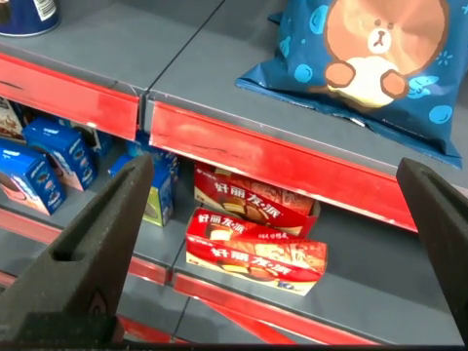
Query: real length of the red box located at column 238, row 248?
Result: Roughly 23.3 centimeters
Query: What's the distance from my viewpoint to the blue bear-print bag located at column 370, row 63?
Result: Roughly 24.6 centimeters
